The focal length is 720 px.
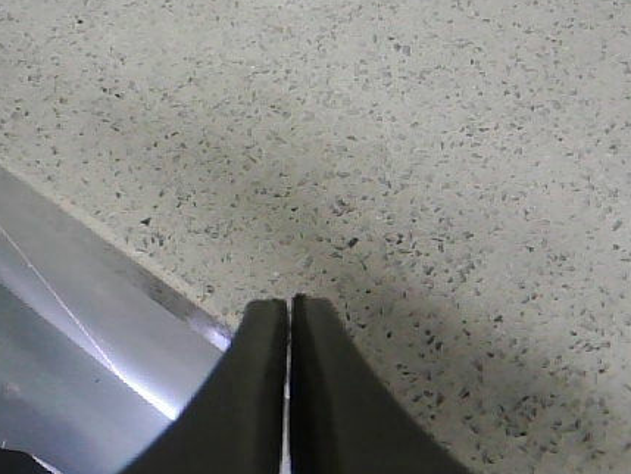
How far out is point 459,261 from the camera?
0.727 ft

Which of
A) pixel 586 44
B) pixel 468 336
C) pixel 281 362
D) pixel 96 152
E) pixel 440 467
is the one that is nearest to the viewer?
pixel 440 467

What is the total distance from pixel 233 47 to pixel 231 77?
0.014 metres

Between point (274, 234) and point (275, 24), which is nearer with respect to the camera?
point (274, 234)

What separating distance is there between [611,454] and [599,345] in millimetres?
29

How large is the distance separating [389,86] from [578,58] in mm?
69

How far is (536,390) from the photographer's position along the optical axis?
205 millimetres

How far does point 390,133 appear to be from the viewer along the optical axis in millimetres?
242

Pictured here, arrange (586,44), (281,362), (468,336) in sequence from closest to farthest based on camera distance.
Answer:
(281,362)
(468,336)
(586,44)

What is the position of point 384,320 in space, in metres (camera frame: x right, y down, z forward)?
(0.020, 0.024, 0.213)

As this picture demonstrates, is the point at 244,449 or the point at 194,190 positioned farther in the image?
the point at 194,190

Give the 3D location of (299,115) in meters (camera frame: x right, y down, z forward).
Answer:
(-0.005, -0.041, 0.244)

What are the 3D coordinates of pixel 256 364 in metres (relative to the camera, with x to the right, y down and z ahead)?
(-0.007, 0.016, 0.092)

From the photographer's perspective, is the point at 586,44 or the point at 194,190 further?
the point at 586,44

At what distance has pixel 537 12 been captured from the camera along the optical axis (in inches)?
10.54

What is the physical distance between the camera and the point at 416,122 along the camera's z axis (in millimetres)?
244

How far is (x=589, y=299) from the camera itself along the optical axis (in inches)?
8.53

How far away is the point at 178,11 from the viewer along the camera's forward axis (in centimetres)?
26.5

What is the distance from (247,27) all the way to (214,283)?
10.2 cm

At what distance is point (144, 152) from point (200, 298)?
0.055 meters

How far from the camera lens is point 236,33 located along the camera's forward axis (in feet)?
0.854

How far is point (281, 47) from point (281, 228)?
74 mm

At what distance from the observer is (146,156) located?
235 millimetres
